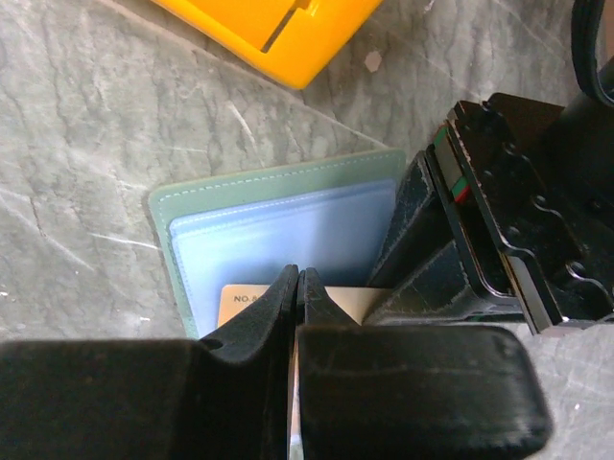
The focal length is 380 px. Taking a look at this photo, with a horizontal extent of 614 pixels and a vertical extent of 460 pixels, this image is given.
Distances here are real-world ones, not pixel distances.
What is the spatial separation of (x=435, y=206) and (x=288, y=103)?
0.220ft

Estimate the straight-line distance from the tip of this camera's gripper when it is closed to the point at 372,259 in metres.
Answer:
0.040

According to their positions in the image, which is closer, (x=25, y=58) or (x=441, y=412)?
(x=441, y=412)

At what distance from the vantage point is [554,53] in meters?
0.169

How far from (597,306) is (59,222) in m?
0.165

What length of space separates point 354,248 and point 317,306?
75 mm

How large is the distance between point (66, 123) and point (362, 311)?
0.131 meters

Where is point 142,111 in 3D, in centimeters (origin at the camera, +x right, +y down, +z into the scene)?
(-6.0, -4.0, 13.1)

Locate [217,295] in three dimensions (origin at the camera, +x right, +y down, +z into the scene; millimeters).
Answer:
(-42, 29, 162)

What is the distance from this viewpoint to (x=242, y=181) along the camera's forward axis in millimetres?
149

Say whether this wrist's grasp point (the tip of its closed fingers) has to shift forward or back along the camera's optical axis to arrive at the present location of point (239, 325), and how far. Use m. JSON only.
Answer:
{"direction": "back", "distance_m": 0.062}

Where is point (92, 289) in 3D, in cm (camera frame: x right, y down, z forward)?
(-8.8, 2.5, 14.8)

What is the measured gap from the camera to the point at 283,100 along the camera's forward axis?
143mm

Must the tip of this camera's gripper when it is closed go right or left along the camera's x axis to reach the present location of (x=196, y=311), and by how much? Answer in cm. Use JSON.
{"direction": "left", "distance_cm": 4.8}

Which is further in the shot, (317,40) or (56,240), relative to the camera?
(56,240)

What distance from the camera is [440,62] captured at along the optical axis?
0.155 meters

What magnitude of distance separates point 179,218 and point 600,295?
0.134m

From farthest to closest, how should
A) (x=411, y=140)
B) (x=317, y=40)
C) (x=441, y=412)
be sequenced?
1. (x=411, y=140)
2. (x=317, y=40)
3. (x=441, y=412)

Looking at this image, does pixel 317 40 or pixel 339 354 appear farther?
pixel 317 40

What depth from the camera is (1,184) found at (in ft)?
0.415

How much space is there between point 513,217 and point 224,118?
0.102 m

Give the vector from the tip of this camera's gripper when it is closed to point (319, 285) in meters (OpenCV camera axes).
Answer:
(0.005, 0.001, -0.030)

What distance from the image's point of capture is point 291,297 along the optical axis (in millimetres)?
108

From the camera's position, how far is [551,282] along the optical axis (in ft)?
0.281

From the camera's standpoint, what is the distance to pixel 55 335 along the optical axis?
5.90 inches

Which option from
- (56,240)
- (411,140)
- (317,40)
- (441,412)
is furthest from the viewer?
(411,140)

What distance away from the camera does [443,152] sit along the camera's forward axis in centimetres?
12.1
